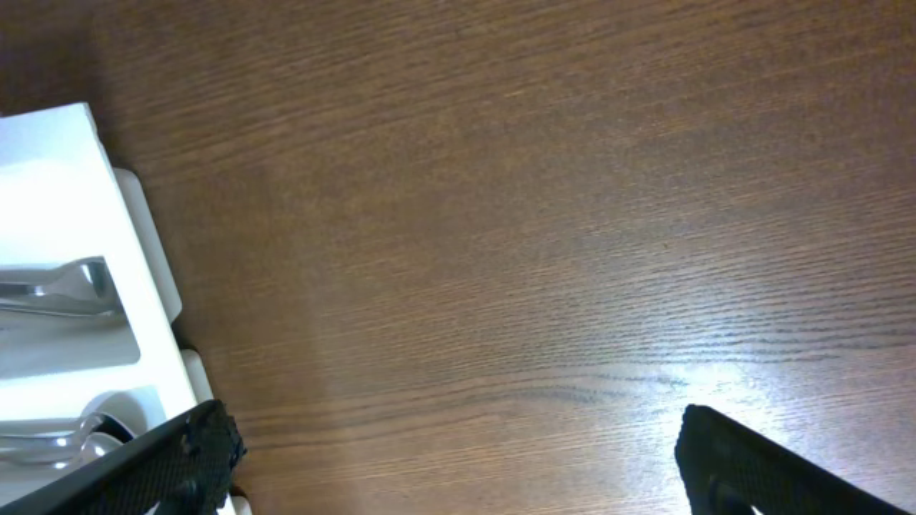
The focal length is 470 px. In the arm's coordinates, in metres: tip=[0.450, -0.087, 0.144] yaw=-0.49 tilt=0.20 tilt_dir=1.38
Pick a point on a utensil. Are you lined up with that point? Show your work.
Utensil: at (67, 291)
Spot straight below the gripper: (473, 254)
Gap right in the picture ≈ -0.228 m
Gap up in the picture ≈ -0.024 m
Picture right, in the arm's axes = (cos(yaw), sin(yaw)) = (cos(-0.49), sin(-0.49)) = (0.882, -0.471)
Picture up, in the arm's axes = (-sin(yaw), cos(yaw)) = (0.471, 0.882)
Move = gap right × picture right + gap up × picture up = -0.228 × (0.882, -0.471) + (-0.024) × (0.471, 0.882) = (-0.212, 0.086) m
Target = tip + move = (0.450, -0.087) + (-0.212, 0.086) = (0.238, -0.001) m
Length of the move = √((-0.212)² + 0.086²) = 0.229 m
Lined up (within 0.02 m)? 0.229 ≥ 0.02, so no
